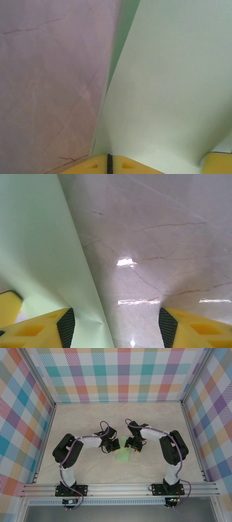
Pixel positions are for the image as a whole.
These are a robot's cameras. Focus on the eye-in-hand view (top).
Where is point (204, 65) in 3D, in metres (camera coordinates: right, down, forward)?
(0.048, -0.012, 0.110)

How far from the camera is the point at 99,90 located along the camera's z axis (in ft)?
0.25

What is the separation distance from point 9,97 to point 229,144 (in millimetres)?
177

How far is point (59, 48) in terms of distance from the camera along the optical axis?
0.207 feet

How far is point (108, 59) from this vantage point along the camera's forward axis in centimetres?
7.5

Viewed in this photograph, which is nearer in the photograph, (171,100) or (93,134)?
(93,134)

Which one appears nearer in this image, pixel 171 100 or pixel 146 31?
pixel 146 31

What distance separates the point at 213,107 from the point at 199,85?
3.0 cm

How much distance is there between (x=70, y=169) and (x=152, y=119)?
0.04 metres

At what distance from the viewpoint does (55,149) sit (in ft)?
0.25

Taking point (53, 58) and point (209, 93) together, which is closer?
point (53, 58)

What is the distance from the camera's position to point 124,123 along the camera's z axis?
9.0 cm

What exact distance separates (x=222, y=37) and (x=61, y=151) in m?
0.10

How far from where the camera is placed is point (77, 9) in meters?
0.06

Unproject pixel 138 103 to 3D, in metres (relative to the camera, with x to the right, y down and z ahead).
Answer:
(0.010, 0.008, 0.091)

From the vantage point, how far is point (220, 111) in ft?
0.46

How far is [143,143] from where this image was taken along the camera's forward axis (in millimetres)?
102
